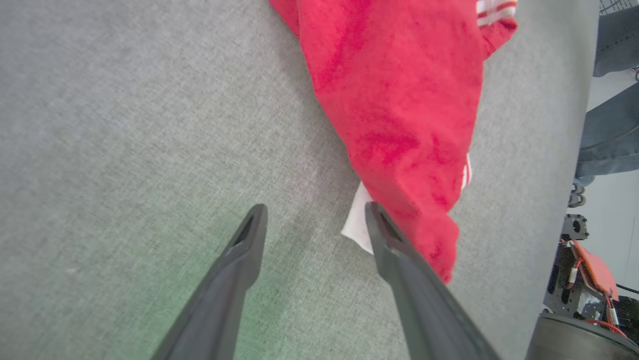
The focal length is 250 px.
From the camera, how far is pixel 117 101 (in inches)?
5.11

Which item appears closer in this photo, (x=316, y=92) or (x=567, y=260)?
(x=316, y=92)

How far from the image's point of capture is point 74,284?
0.368 ft

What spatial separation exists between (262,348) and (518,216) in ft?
0.639

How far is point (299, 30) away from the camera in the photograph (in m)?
0.137

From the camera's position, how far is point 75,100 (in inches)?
5.00

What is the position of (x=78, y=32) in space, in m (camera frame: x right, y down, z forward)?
(-0.140, -0.082, 0.135)

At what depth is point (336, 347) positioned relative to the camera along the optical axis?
0.428 ft

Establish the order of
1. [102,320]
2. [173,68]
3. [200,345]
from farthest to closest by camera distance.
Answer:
[173,68] → [102,320] → [200,345]

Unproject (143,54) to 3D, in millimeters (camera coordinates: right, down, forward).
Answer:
(-100, -68, 137)

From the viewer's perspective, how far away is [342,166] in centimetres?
14.5

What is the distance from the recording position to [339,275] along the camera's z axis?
13.6 centimetres

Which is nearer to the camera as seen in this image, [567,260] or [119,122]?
[119,122]

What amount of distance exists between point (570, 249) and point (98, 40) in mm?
710

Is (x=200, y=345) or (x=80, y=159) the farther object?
(x=80, y=159)

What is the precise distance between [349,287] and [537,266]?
0.526 feet

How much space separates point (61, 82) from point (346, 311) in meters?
0.201

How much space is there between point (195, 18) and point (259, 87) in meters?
0.060

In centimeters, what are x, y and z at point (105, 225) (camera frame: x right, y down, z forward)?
(-10.6, 2.6, 11.9)

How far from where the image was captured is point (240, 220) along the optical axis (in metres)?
0.130

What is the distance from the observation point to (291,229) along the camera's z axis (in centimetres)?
13.4

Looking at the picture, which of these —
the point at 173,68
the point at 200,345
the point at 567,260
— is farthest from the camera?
the point at 567,260

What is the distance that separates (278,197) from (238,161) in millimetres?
30
